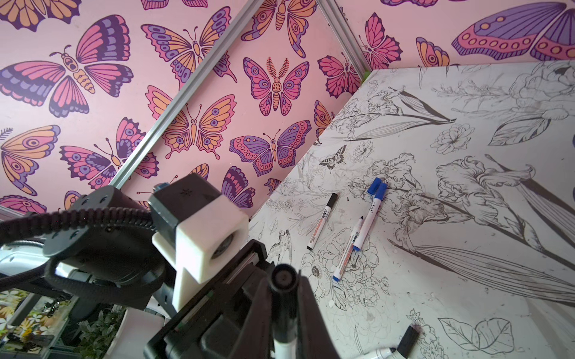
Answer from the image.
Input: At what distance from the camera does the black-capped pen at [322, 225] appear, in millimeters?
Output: Around 466 millimeters.
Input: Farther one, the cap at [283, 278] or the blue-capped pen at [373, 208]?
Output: The blue-capped pen.
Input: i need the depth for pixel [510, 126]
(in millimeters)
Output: Around 316 millimeters.
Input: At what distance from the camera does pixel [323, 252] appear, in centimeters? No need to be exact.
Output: Around 43 centimeters.
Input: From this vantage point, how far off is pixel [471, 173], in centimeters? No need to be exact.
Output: Around 32 centimeters.
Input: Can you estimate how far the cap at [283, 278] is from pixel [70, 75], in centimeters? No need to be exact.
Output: Around 72 centimeters.
